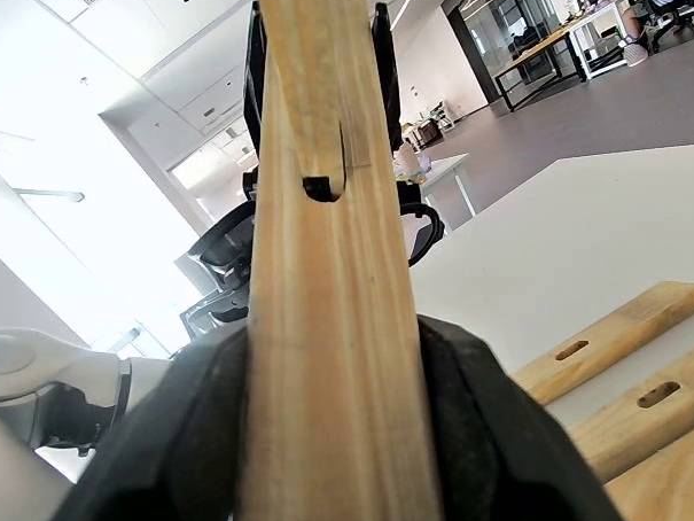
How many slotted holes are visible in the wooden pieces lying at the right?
Two
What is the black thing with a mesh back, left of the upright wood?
An office chair
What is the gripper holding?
It is holding a long piece of light wood.
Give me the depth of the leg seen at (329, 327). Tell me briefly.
0.077 m from the camera.
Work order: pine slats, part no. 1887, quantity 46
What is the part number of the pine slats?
1887
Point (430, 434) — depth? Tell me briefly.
0.068 m, roughly.
